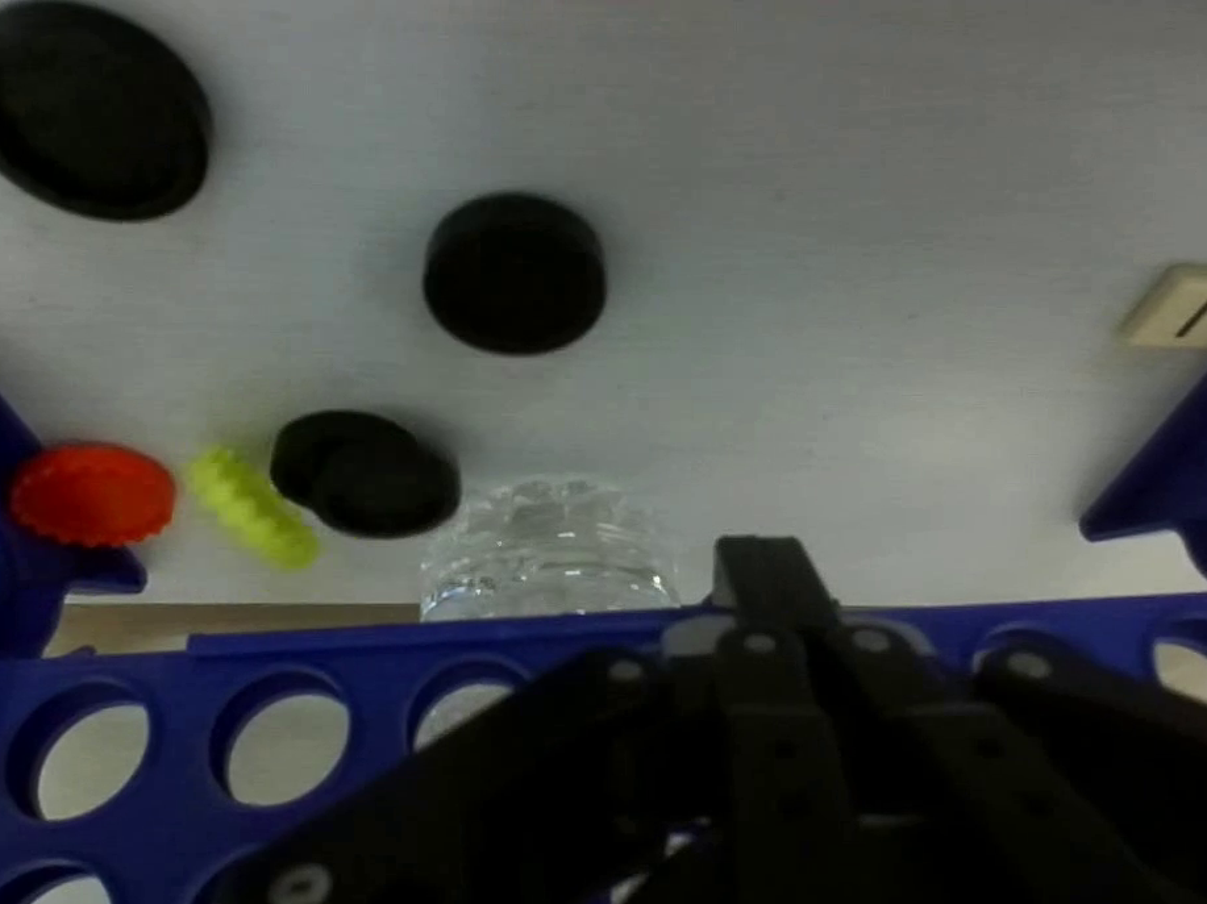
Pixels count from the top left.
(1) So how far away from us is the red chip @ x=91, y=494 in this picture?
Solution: I'd say 20.7 cm.
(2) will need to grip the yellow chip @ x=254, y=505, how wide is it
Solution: 1.5 cm wide.
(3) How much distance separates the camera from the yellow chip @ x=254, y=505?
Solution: Around 21.9 cm.
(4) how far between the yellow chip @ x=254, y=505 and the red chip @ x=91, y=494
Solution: That's roughly 3.3 cm.
